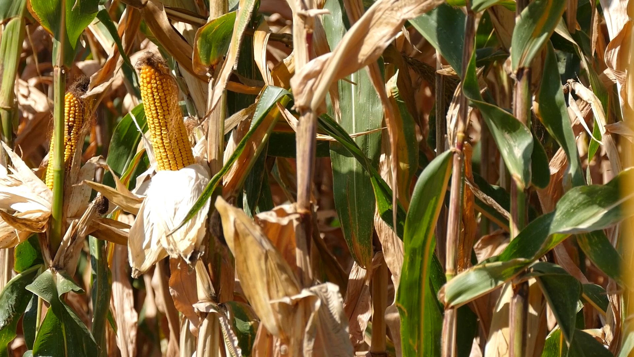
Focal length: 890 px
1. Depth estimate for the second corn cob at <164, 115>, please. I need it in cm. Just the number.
112.8
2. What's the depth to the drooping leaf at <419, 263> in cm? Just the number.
104.1
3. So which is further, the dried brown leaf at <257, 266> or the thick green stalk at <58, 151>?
thick green stalk
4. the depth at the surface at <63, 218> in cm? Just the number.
126.3
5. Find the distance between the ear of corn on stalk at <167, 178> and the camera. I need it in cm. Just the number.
112.1
